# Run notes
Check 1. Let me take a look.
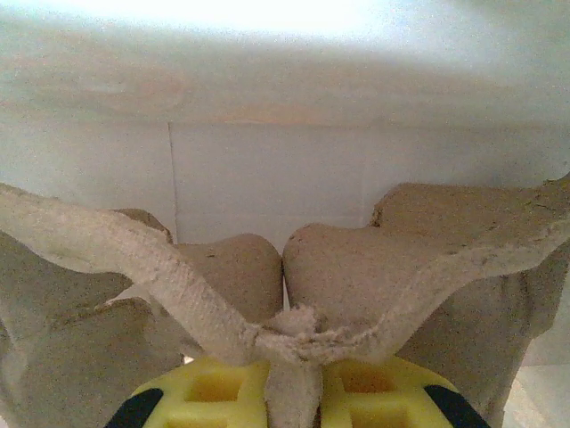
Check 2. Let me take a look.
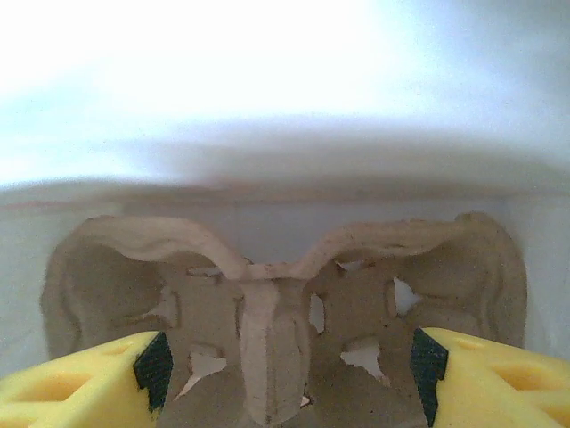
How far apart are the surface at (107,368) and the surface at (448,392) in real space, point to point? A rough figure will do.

About 7 cm

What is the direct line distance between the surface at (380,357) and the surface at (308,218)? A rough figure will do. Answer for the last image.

About 8 cm

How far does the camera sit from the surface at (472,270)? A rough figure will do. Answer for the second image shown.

About 17 cm

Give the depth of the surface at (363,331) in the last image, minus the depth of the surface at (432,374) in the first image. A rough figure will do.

11 cm

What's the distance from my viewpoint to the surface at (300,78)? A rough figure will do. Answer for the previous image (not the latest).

About 11 cm

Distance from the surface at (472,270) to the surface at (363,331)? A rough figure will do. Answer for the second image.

About 6 cm

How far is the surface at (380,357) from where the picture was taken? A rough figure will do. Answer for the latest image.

About 17 cm

